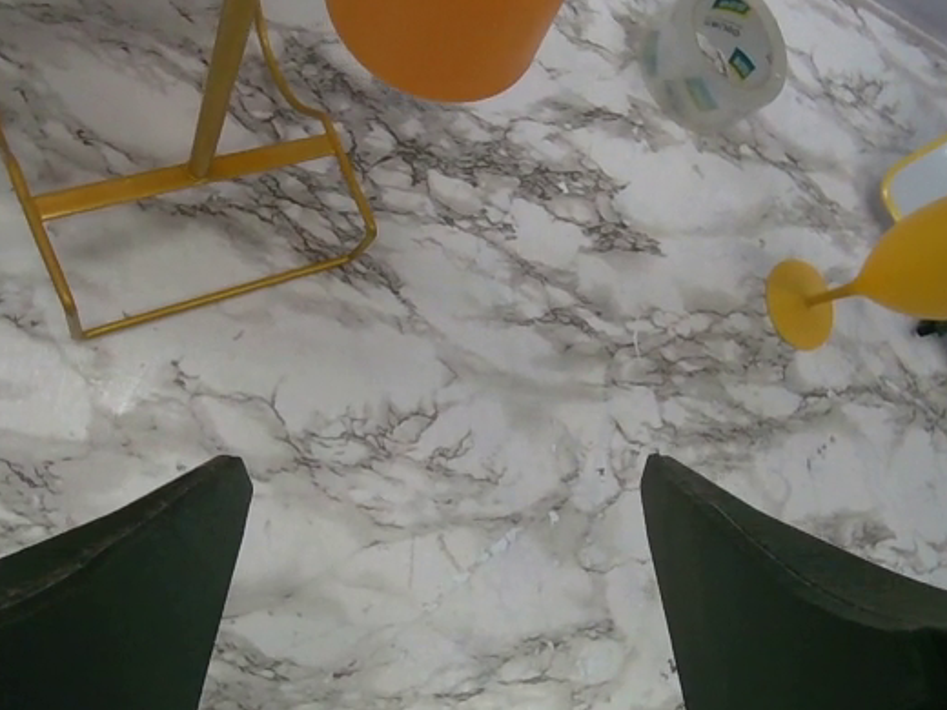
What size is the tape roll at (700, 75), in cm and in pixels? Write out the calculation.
Physical span ≈ 9.7 cm
Edges: (676, 1), (750, 111)
Span in the image = √((750 − 676)² + (111 − 1)²) = 133 px
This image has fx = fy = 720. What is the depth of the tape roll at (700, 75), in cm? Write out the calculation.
Depth = focal length × physical span ÷ span in the image = 720 × 9.7 ÷ 133 = 52.5 cm
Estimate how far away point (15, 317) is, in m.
0.34
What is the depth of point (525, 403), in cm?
45.5
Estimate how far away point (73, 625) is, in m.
0.08
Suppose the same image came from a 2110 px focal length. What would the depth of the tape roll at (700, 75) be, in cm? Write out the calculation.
Depth = focal length × physical span ÷ span in the image = 2110 × 9.7 ÷ 133 = 153.9 cm
